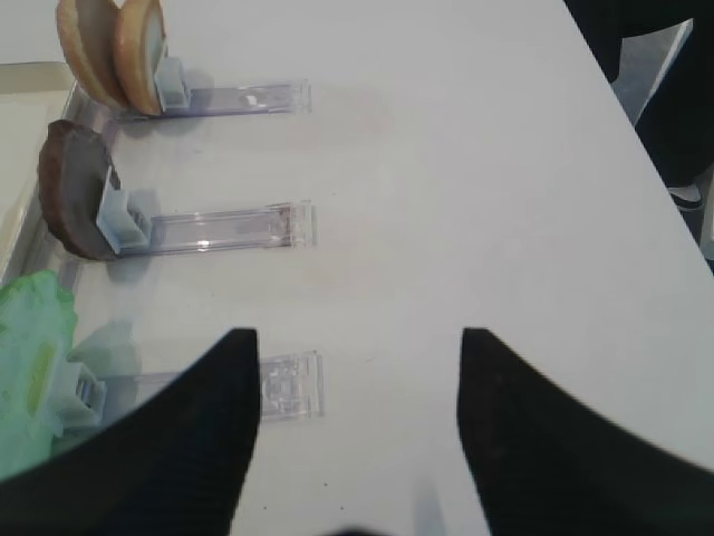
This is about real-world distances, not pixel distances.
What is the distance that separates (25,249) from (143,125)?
0.147 m

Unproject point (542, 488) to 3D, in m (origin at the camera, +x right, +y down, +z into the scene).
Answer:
(0.024, 0.031, 0.073)

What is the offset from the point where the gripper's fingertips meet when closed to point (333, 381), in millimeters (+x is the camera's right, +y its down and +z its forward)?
(-16, 55, 211)

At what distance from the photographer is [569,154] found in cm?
44.1

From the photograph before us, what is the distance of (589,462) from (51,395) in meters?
0.293

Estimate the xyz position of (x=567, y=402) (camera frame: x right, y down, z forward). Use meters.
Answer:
(0.033, 0.024, 0.086)

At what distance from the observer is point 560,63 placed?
51.4cm

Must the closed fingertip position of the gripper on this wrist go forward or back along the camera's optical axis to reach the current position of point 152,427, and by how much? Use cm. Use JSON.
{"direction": "back", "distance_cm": 4.4}

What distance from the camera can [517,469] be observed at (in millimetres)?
84

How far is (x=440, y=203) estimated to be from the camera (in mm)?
413

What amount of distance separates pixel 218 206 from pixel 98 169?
3.37 inches

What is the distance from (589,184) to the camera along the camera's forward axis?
0.421 metres

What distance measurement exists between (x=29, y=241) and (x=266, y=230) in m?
0.166

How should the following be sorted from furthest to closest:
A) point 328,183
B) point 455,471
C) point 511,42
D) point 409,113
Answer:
point 511,42 > point 409,113 > point 328,183 > point 455,471

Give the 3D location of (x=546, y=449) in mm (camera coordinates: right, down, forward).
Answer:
(25, 26, 72)

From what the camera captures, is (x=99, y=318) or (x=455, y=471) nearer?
(x=455, y=471)

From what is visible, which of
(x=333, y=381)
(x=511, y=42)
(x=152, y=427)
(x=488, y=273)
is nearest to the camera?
(x=152, y=427)

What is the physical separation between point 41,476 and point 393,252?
33.0 cm

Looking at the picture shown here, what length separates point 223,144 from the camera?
458 mm

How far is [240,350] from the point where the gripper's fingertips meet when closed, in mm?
29

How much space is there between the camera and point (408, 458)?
0.306 m

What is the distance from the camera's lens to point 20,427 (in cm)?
26.5

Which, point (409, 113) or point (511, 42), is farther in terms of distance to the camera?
point (511, 42)

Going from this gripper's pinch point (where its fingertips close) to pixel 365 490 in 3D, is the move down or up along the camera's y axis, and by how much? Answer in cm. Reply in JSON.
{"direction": "down", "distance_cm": 10.5}

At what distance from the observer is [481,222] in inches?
15.83

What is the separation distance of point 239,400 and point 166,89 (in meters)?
0.417
